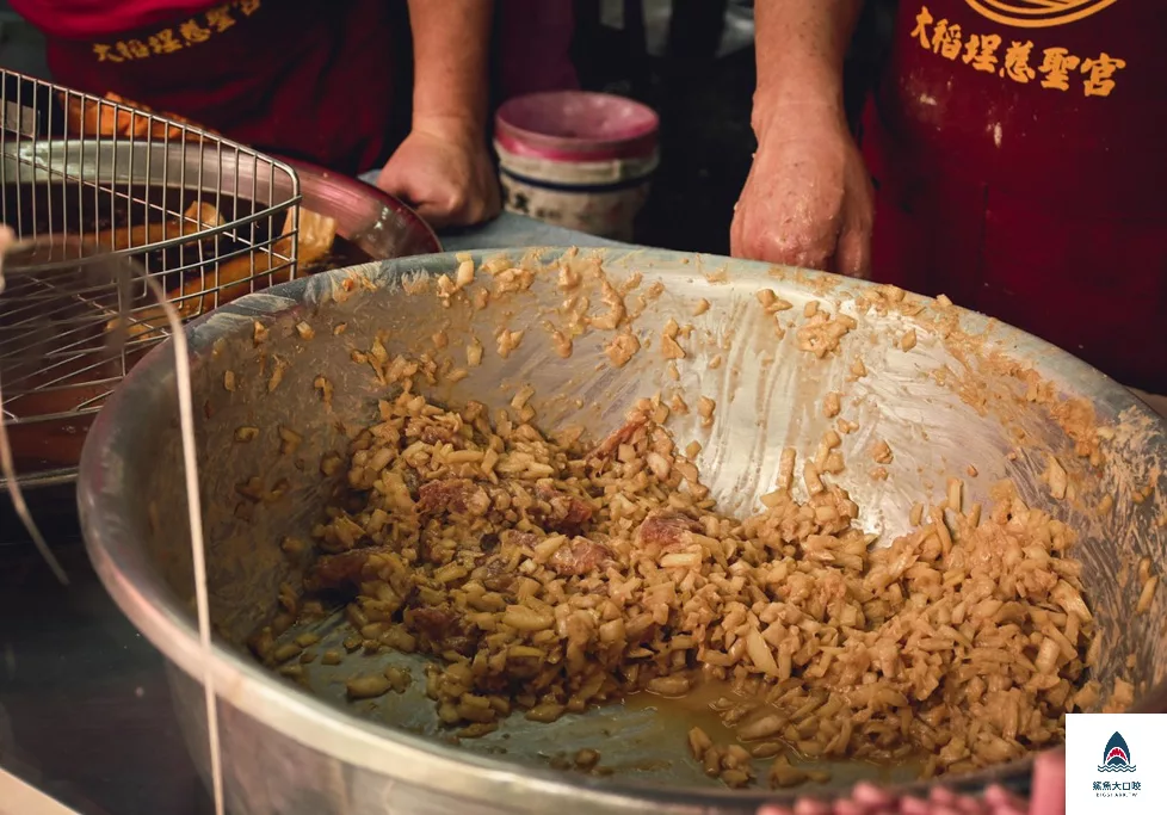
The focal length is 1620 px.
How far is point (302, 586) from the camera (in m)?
1.138
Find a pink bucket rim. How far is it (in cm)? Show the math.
Position in the image: (575, 144)
Edges: (495, 123), (659, 129)
Apparent span = √((659 − 495)² + (129 − 123)²) = 164 px
Physical span ≈ 18.0 cm
Distance = focal length × physical span / apparent span = 1620 × 18.0 / 164 = 177.8 cm
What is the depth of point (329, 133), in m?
1.691
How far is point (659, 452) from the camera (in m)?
1.238
